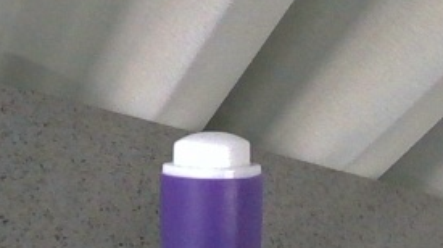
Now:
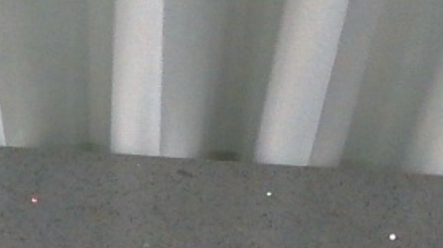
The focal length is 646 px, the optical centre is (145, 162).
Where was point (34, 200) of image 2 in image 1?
out of view
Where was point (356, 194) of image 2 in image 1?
out of view
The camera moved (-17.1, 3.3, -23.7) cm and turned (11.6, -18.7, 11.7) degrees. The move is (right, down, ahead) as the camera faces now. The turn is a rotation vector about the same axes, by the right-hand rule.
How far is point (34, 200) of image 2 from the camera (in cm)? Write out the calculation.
Match in image 1: out of view, so can't triangulate
Depth ≈ 56.6 cm
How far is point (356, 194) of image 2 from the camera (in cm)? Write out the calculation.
Match in image 1: out of view, so can't triangulate
Depth ≈ 60.2 cm
